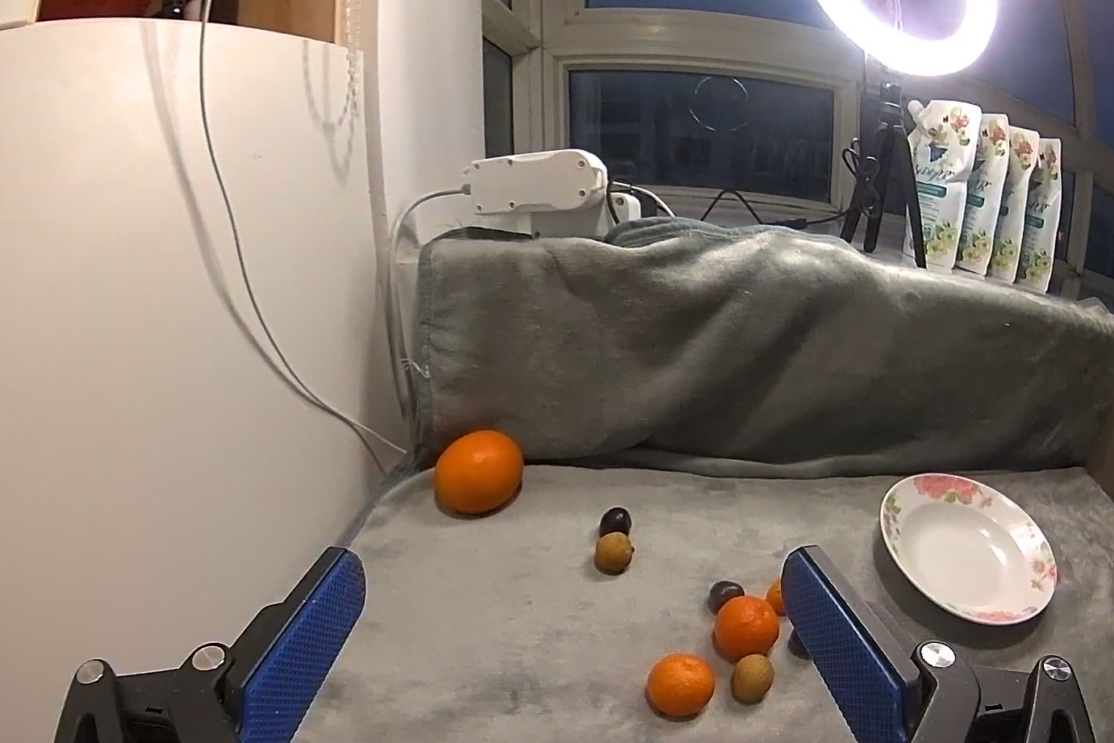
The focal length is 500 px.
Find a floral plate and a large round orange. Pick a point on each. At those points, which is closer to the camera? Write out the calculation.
Floral plate: at (962, 541), depth ≈ 31.3 cm
Large round orange: at (478, 473), depth ≈ 37.9 cm
Compare the depths: 31.3 < 37.9
Closer: floral plate
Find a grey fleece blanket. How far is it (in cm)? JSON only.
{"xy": [483, 724], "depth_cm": 22.6}
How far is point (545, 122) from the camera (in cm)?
98.3
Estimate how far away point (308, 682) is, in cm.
7.2
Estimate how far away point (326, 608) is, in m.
0.084
